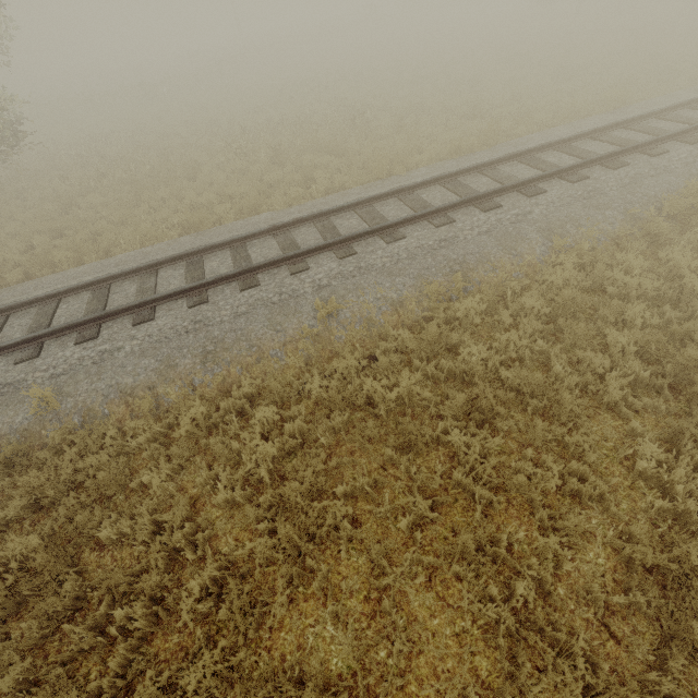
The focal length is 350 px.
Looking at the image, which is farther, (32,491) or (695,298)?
(695,298)

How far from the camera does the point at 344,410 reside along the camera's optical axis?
5359 millimetres

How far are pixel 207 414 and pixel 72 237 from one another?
979 centimetres

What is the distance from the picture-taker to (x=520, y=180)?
27.5 feet

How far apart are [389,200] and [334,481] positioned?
7.28 metres

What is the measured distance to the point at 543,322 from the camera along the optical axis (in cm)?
622

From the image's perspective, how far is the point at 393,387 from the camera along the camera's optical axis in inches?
215

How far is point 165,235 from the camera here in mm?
10062

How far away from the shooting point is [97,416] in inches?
230

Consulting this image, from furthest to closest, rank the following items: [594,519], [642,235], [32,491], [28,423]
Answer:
[642,235], [28,423], [32,491], [594,519]

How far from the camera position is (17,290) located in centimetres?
886

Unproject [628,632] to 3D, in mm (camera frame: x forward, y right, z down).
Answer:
(3424, 2744, 2777)

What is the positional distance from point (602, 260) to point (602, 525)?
5.08 metres

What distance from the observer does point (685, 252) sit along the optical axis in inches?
239

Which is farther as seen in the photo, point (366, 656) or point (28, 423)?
point (28, 423)

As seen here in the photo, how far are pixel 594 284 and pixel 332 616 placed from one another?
23.2ft

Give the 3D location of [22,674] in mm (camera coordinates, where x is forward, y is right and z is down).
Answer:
(3672, -3437, 3425)

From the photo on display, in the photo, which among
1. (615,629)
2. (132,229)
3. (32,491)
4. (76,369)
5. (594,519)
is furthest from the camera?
(132,229)

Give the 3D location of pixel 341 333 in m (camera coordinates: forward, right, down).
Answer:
(6.46, -0.13, -0.29)

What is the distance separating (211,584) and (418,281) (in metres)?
5.77

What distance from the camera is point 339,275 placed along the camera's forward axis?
23.7 feet

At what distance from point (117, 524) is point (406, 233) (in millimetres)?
7262

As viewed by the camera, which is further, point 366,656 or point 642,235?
point 642,235
